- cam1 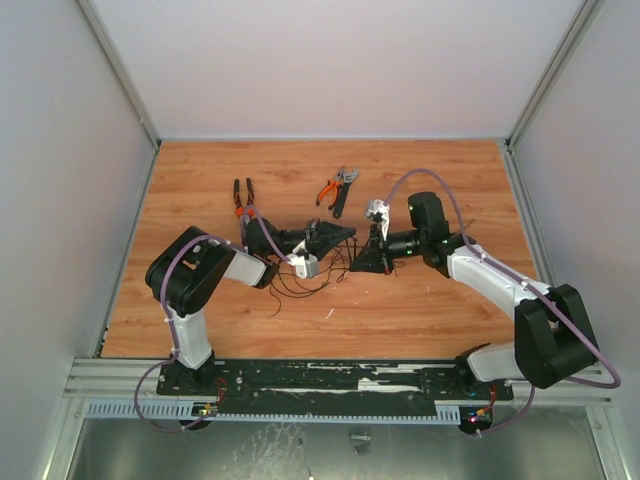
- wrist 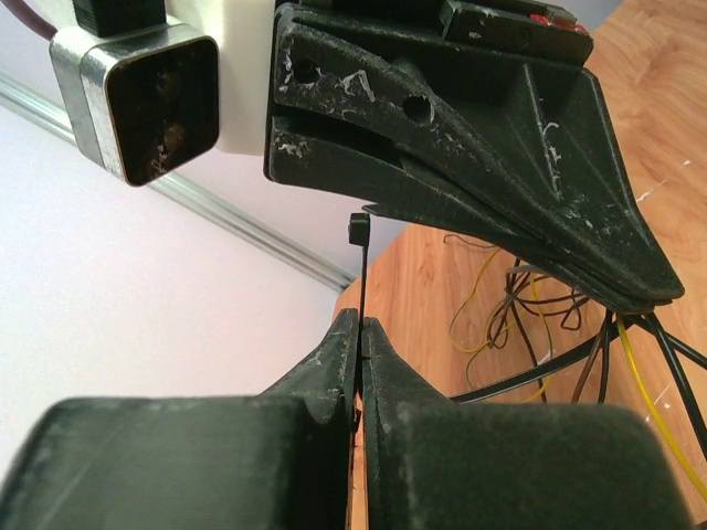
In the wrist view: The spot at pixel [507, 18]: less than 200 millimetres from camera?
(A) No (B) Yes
B
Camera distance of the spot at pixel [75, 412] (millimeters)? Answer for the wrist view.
33 millimetres
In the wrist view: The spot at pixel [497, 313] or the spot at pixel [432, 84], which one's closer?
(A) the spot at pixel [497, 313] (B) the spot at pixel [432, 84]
B
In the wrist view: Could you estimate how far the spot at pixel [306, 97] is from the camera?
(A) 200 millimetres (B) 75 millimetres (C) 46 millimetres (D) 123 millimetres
D
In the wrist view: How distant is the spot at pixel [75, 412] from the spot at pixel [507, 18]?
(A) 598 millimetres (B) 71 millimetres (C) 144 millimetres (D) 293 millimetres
C
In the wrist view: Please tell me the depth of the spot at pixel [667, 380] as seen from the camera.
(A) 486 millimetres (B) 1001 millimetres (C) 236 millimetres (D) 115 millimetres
C
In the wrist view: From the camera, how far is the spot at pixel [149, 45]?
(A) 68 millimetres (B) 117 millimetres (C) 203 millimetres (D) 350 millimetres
B
